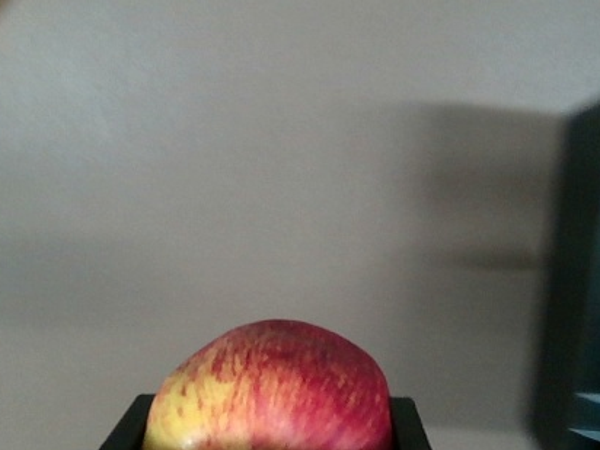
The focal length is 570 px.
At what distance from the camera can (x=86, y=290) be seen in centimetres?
45.5

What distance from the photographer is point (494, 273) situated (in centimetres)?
44.0

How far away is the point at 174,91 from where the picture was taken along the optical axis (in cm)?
42.6

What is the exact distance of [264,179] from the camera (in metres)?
0.43

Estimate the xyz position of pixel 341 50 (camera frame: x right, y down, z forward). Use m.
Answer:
(0.031, -0.129, 0.417)

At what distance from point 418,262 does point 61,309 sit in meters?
0.29

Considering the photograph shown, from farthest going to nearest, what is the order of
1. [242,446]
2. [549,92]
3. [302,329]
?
1. [549,92]
2. [302,329]
3. [242,446]

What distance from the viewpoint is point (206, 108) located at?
42.7 centimetres

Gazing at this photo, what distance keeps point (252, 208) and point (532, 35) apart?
0.24 metres

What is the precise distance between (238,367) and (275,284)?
318mm

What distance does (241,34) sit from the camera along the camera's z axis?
41.7 centimetres

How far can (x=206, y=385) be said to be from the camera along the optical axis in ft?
0.42

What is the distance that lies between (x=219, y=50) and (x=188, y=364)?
326mm

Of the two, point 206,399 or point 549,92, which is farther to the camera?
point 549,92

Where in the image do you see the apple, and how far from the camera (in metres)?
[268,447], 0.120 metres

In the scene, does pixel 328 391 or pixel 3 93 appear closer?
pixel 328 391

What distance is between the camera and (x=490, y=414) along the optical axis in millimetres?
462

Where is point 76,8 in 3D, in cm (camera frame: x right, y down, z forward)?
(-16.5, -16.0, 41.8)
